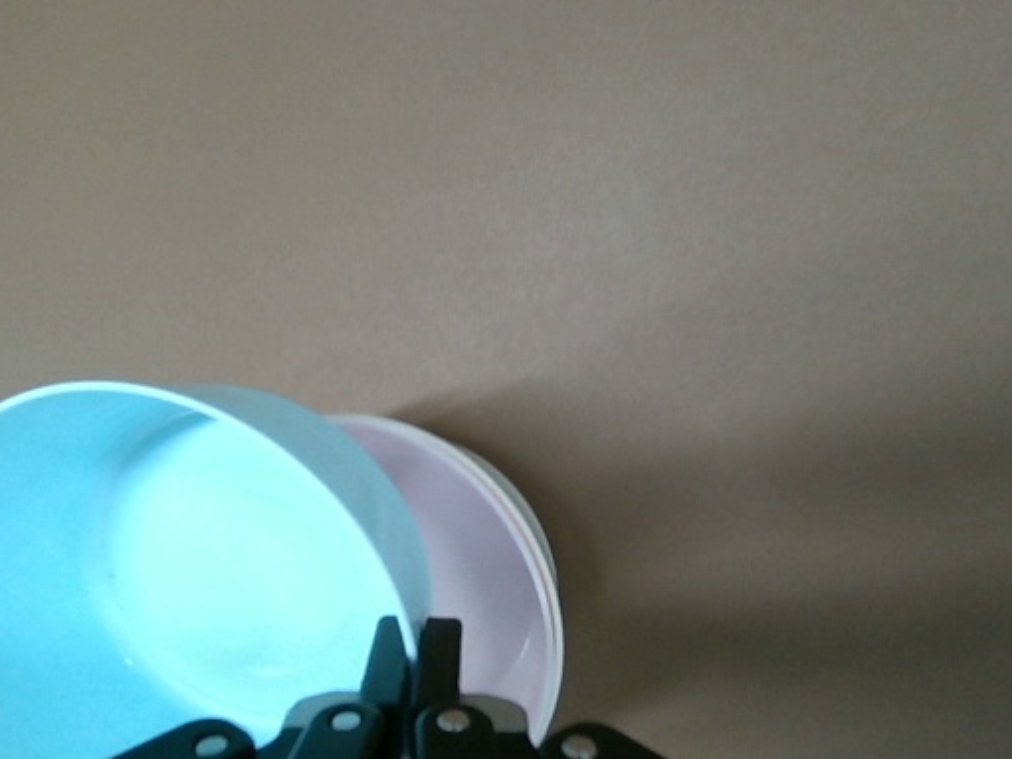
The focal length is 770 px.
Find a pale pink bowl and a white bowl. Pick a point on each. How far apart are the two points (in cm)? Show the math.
Pale pink bowl: pixel (474, 561), depth ≈ 24.3 cm
White bowl: pixel (545, 573), depth ≈ 22.7 cm
Gap in the image plane ≈ 2.1 cm
Depth gap = 24.3 - 22.7 = 1.6 cm
Distance = sqrt(gap in the image plane^2 + depth gap^2) = sqrt(2.1^2 + 1.6^2) = 2.6 cm
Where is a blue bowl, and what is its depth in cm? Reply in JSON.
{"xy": [131, 561], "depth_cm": 19.3}
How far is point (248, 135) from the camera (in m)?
0.27
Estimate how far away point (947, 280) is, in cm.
20.5
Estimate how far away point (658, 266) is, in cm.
22.9
